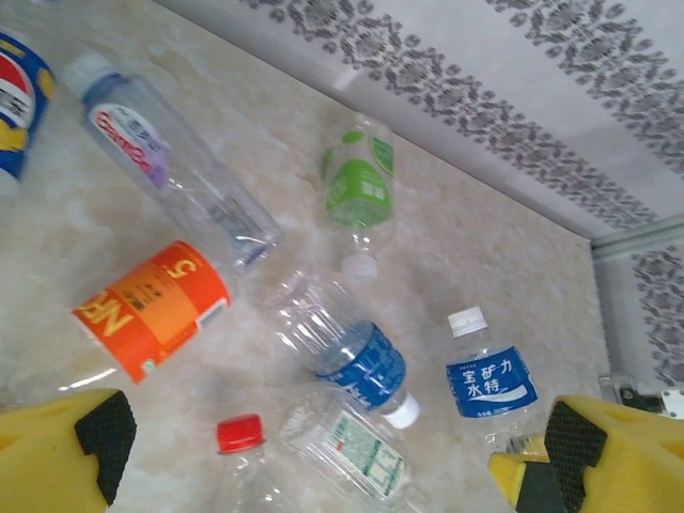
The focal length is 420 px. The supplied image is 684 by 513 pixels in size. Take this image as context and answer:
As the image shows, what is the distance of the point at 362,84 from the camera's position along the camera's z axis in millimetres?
466

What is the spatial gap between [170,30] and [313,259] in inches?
9.44

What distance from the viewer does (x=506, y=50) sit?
416 millimetres

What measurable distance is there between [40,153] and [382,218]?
0.882 feet

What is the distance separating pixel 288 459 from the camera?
32.8cm

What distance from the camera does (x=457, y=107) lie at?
49.3cm

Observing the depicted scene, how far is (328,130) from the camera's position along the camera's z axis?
1.476 feet

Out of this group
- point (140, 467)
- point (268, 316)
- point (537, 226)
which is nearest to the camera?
point (140, 467)

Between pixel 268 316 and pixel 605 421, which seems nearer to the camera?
pixel 605 421

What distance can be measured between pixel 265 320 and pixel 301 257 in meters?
0.070

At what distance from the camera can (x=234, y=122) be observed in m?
0.383

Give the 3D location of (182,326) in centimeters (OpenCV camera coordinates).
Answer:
(-9.3, 4.0, 25.5)

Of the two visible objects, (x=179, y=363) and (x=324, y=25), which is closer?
(x=179, y=363)

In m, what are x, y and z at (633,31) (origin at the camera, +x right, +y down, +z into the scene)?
(0.279, -0.214, 0.389)

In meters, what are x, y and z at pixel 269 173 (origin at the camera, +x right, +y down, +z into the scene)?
(-0.060, -0.080, 0.391)

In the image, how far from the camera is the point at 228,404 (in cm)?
31.4

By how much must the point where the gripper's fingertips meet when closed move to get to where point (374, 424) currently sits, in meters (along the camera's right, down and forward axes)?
(0.029, 0.090, 0.222)

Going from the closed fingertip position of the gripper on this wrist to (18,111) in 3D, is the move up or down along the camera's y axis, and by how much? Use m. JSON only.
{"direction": "up", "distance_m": 0.118}

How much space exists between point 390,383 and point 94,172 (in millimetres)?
271

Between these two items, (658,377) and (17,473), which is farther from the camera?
(658,377)

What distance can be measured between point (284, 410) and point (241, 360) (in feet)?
0.181

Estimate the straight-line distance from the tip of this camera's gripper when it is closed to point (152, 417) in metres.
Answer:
0.237

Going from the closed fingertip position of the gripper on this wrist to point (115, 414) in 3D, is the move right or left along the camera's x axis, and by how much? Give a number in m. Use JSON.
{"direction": "left", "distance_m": 0.047}

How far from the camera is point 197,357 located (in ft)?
1.016

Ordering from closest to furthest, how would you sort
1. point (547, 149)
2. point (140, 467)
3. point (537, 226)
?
point (140, 467), point (547, 149), point (537, 226)

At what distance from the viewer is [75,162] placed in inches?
11.60

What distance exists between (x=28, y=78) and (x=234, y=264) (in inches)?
6.49
